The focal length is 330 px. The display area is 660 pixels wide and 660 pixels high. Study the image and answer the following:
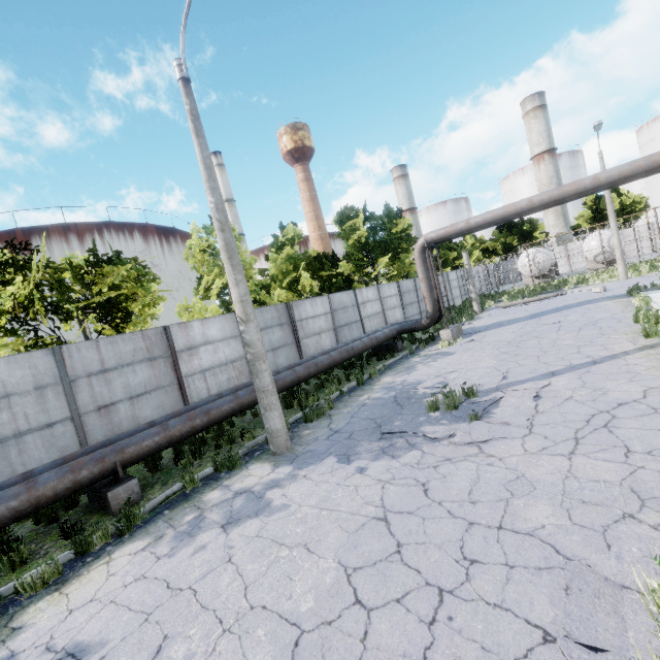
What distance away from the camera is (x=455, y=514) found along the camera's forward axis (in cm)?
428

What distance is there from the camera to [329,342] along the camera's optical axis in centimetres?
1720

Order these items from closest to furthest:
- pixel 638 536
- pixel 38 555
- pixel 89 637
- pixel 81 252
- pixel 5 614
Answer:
pixel 638 536
pixel 89 637
pixel 5 614
pixel 38 555
pixel 81 252

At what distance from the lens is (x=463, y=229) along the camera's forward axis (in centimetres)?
1472

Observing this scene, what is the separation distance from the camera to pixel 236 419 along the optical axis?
11.6 metres

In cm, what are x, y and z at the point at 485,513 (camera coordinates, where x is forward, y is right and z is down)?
(416, 196, 231)

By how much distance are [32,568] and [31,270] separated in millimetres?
8782

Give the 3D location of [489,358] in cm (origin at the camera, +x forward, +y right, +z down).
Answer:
(1134, 548, 97)

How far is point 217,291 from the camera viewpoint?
51.9 ft

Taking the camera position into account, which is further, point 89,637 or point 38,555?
point 38,555

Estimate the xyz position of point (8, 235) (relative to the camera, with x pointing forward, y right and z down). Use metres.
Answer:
(59.62, -58.04, -17.05)

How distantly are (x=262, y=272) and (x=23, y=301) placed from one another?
18.3m

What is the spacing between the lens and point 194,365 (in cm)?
1145

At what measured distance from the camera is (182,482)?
6.99 metres

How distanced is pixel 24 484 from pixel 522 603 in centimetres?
763

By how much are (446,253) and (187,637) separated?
40676 mm

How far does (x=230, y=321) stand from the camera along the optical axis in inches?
506

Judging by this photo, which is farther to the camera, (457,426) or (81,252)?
(81,252)

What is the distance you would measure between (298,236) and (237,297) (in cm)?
2101

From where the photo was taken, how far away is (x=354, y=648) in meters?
2.93

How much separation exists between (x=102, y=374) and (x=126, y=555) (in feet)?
18.5

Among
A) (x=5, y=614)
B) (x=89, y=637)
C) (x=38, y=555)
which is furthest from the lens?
(x=38, y=555)

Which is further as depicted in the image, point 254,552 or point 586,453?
point 586,453
